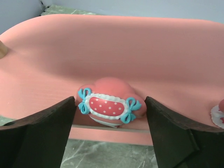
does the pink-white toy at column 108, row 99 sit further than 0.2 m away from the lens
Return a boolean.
False

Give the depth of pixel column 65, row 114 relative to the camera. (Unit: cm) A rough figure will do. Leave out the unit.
12

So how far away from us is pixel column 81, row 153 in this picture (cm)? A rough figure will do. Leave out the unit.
30

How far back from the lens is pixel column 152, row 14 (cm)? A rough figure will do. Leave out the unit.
47

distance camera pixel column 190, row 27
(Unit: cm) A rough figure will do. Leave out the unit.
21

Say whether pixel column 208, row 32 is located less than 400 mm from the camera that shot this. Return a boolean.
True

